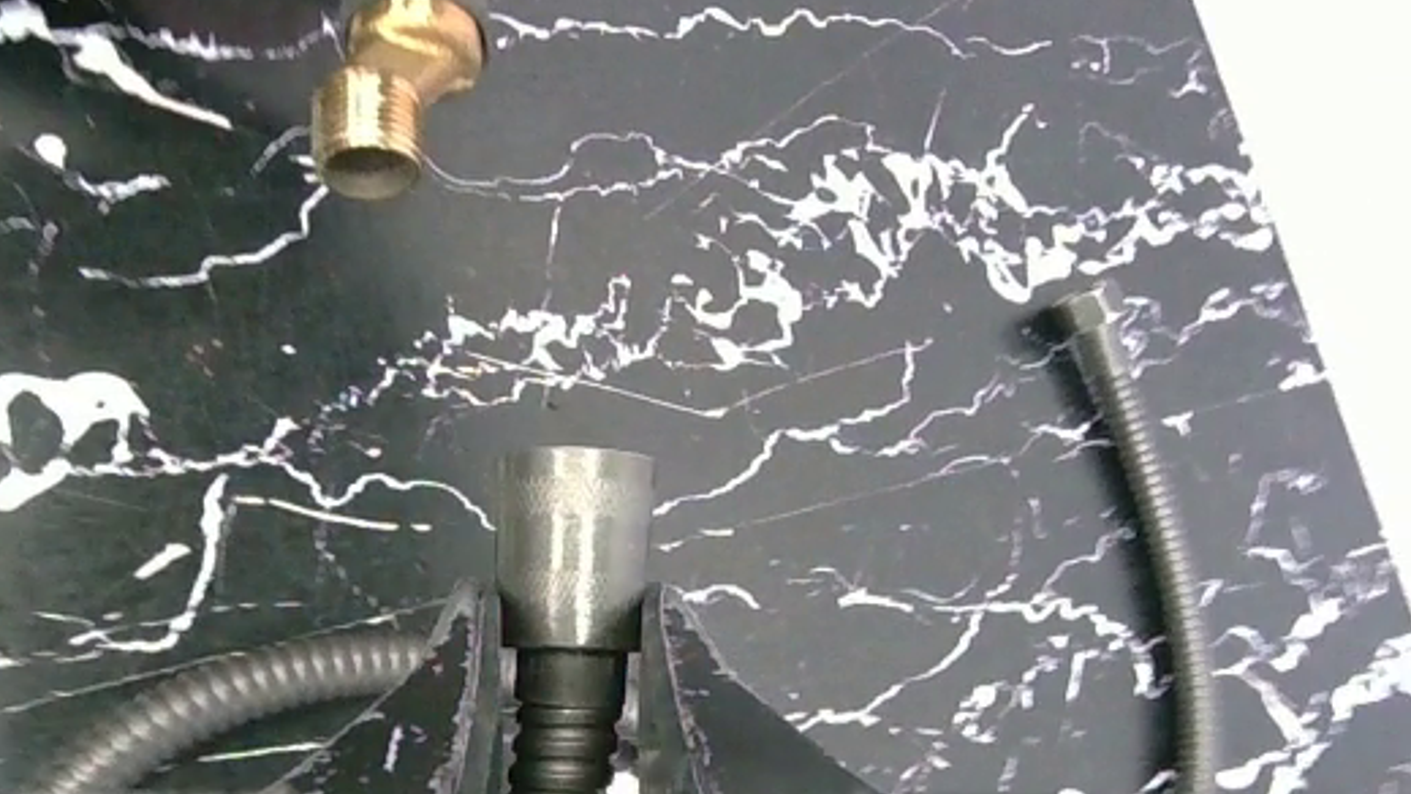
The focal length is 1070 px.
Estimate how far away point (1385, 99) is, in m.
0.45
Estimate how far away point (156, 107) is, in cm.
23.9
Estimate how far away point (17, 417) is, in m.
0.21
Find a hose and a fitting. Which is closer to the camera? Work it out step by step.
Hose: at (218, 694), depth ≈ 21.6 cm
Fitting: at (417, 50), depth ≈ 19.5 cm
Comparison: 19.5 < 21.6
Closer to the camera: fitting
